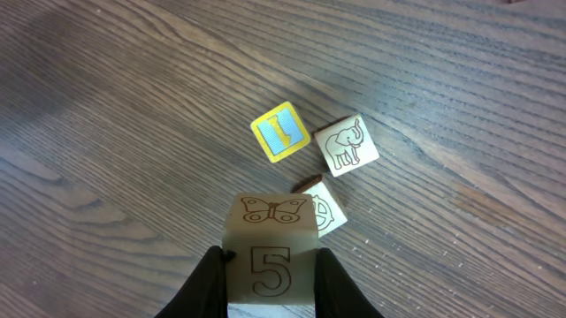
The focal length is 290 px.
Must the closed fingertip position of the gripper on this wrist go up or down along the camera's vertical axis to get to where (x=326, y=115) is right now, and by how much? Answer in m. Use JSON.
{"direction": "up", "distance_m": 0.065}

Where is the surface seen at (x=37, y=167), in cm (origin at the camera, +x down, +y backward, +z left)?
(0.8, -24.5, 20.9)

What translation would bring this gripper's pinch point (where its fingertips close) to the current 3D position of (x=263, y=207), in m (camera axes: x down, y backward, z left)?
(-0.017, -0.007, 0.006)

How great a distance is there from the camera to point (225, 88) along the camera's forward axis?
214mm

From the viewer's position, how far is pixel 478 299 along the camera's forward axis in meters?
0.197

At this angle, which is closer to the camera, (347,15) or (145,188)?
(347,15)

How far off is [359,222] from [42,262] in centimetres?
27.5

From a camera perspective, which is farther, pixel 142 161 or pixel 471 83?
pixel 142 161

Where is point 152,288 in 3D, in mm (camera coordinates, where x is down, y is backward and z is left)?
(109, -236, 106)

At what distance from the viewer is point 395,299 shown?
0.206 metres

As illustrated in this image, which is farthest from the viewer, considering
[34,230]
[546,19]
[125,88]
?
[34,230]

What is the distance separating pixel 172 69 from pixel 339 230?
175 millimetres

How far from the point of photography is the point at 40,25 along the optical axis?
23.4 centimetres

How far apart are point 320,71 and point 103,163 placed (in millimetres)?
189

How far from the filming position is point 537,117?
18.3 centimetres

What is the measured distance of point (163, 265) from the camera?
233mm

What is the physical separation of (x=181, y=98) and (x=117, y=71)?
0.059 meters

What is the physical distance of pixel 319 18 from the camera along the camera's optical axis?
200mm

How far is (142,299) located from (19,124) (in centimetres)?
18.3

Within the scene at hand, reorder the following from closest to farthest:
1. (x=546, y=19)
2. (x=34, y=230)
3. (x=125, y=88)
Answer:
(x=546, y=19) < (x=125, y=88) < (x=34, y=230)

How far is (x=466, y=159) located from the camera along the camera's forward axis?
0.192 metres

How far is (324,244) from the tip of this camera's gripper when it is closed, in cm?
12.4

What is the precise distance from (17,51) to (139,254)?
0.199m

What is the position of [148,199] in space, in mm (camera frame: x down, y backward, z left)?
(33, -230, 107)

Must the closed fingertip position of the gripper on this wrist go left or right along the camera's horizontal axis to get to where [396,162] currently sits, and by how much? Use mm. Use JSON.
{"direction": "right", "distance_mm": 81}

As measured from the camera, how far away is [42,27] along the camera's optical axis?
234 millimetres

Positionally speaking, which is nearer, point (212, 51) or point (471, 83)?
point (471, 83)
